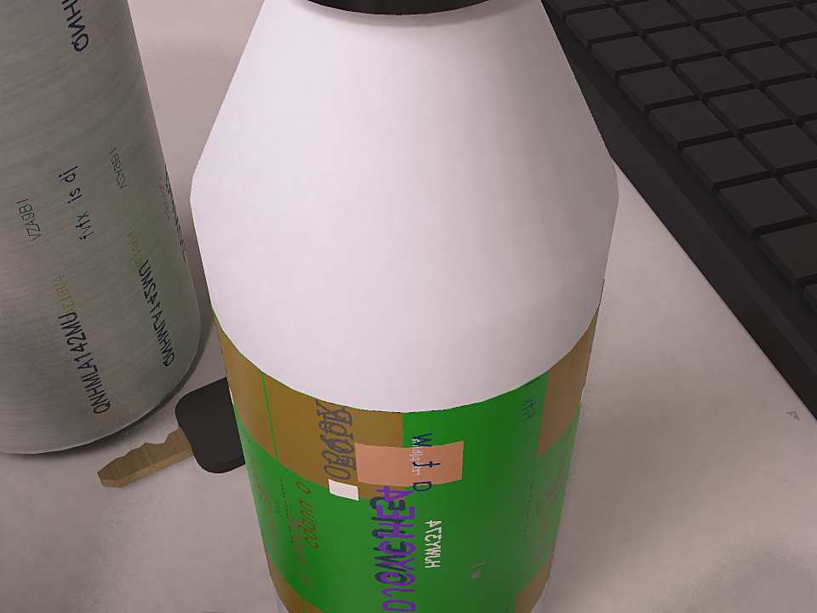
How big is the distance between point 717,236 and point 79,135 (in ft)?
0.51

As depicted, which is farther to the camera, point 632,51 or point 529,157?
point 632,51

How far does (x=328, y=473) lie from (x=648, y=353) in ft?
0.42

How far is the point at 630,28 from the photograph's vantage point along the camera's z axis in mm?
309

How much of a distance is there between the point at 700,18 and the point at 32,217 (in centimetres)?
22.8

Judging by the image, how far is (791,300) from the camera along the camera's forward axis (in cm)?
22.8

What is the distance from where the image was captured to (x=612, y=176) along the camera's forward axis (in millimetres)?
120

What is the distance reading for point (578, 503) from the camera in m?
0.21

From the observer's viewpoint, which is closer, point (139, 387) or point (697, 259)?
point (139, 387)

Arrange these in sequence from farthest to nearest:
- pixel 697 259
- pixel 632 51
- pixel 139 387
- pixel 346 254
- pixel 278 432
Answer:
pixel 632 51, pixel 697 259, pixel 139 387, pixel 278 432, pixel 346 254

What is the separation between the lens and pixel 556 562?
7.71 inches

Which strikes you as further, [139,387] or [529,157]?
[139,387]

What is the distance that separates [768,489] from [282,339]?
0.450 ft

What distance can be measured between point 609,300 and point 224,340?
0.14 metres

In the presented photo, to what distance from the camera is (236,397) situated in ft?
0.44

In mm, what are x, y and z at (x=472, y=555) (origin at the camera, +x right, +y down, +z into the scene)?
(9, 36, 141)

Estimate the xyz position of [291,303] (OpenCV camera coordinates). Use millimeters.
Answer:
(-13, 0, 107)

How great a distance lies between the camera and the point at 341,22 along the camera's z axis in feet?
0.31

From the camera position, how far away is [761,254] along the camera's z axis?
0.783ft

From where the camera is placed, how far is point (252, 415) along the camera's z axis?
131 millimetres

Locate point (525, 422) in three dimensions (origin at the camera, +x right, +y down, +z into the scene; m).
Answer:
(0.015, 0.015, 0.124)

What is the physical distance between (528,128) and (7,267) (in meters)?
0.11

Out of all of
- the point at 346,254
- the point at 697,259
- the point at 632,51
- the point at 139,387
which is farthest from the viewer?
the point at 632,51
